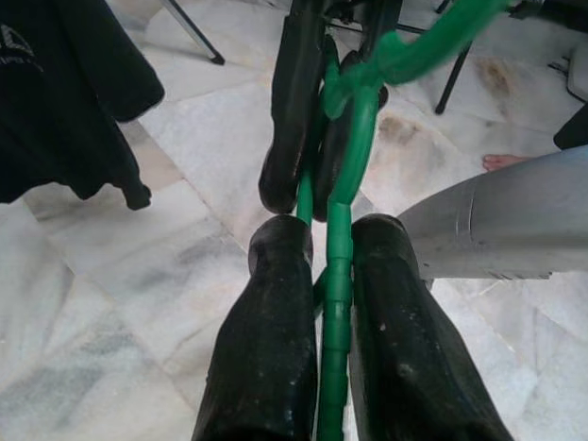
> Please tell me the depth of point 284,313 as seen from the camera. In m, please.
approximately 0.065 m
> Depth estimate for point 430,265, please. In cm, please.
approximately 33.3 cm
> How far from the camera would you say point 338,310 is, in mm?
approximately 78 mm
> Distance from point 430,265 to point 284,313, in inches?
approximately 11.6 in
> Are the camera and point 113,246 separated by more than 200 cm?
nope
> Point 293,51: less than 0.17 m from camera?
yep
